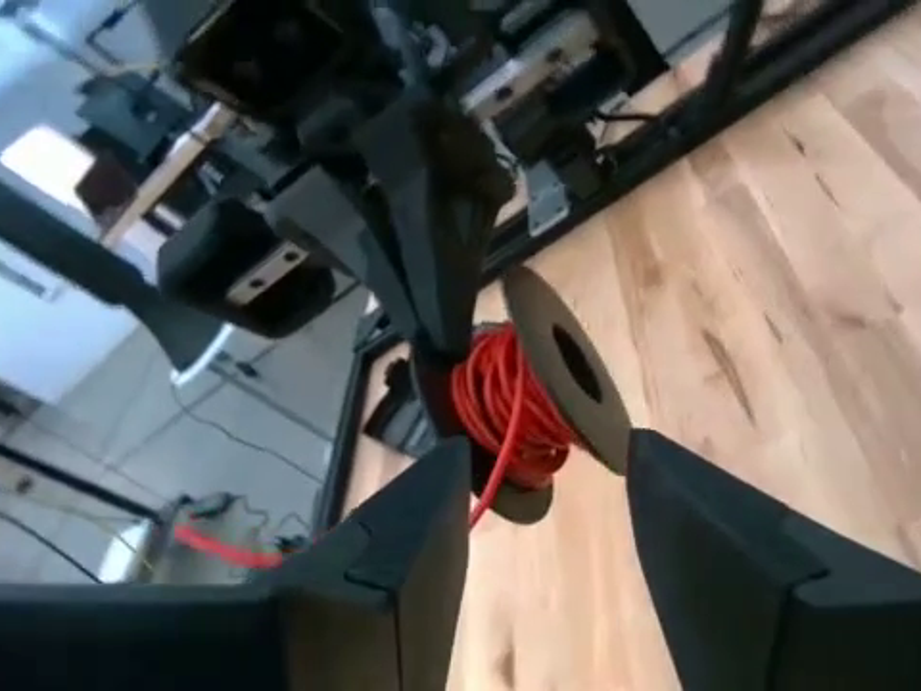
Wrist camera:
What distance along the pointing axis separates the jaws from the red coil seen at (517, 425)? Approx. 2.0 in
